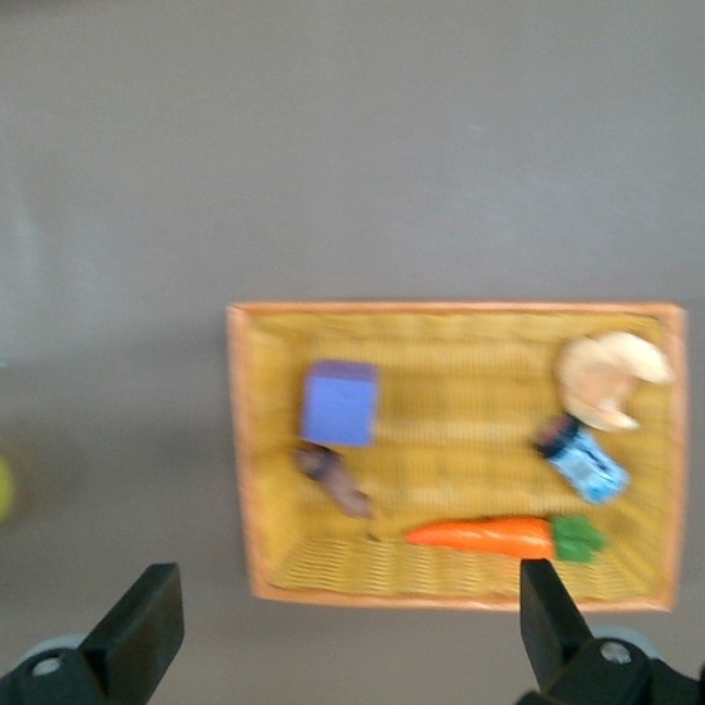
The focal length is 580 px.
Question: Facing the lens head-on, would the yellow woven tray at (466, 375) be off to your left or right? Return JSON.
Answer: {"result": "left"}

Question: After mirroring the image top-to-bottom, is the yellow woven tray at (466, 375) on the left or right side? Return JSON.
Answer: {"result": "right"}

